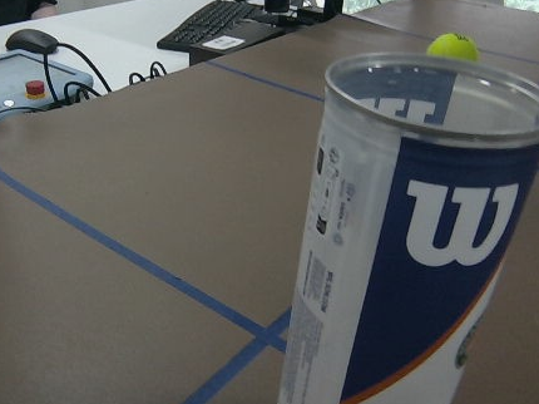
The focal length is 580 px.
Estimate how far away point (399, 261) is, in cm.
19.5
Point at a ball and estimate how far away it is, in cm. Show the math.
Position in the image: (449, 45)
Edges: (431, 42), (477, 49)
Span in the image = √((477 - 431)² + (49 - 42)²) = 47 px
Real span ≈ 6.1 cm
Depth = focal length · real span / span in the image = 580 · 6.1 / 47 = 75.3 cm
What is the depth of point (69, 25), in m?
1.379
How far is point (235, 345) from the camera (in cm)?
37.6
